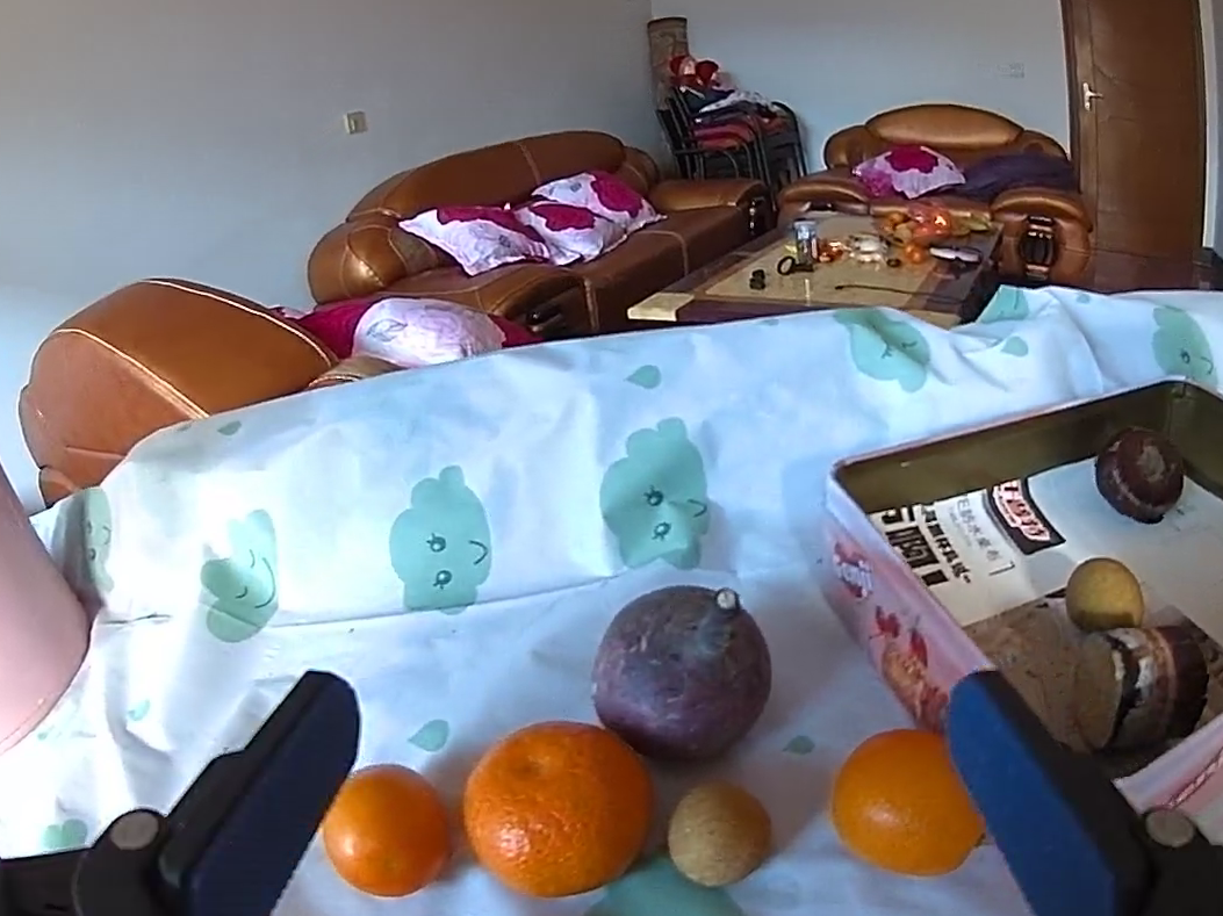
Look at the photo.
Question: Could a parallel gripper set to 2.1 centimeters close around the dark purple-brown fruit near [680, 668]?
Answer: No.

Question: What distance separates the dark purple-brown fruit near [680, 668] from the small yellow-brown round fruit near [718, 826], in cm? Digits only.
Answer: 4.1

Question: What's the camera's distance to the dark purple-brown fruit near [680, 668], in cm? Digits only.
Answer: 17.5

